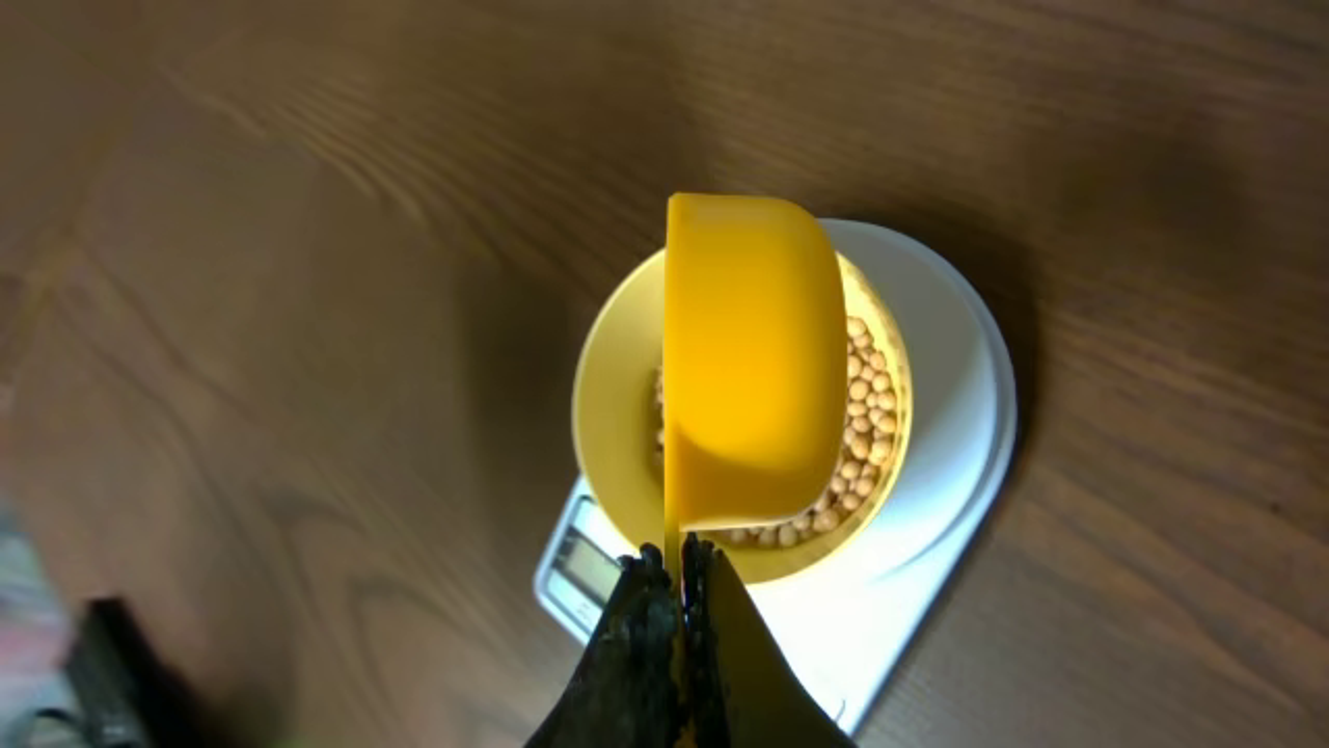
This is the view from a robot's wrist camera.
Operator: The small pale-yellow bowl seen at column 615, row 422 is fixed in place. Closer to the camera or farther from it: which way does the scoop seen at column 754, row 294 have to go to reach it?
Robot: farther
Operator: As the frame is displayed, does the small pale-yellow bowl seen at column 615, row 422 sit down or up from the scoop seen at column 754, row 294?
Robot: down
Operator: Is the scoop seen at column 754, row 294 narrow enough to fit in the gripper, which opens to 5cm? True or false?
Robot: True
